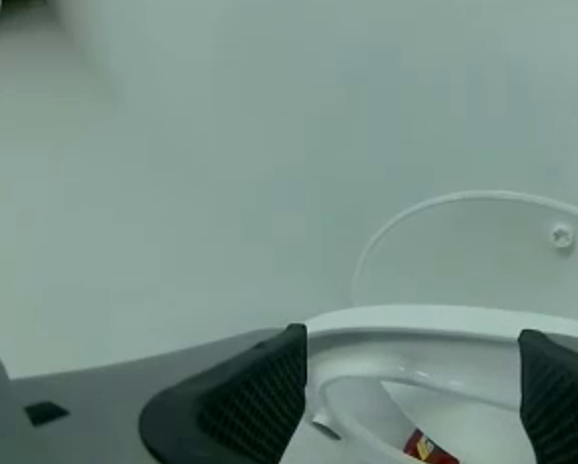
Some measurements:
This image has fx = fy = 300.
range to point (213, 171): 93.2 cm.
shallower of point (394, 282) and point (173, 203): Point (394, 282).
est. distance point (354, 39) to point (452, 242): 42.5 cm.
point (213, 171) to point (394, 282) straight line: 76.0 cm.
point (227, 284) range from camera: 93.1 cm.
3D dist point (173, 203) to point (552, 209): 100.9 cm.
point (354, 39) depth value: 46.0 cm.
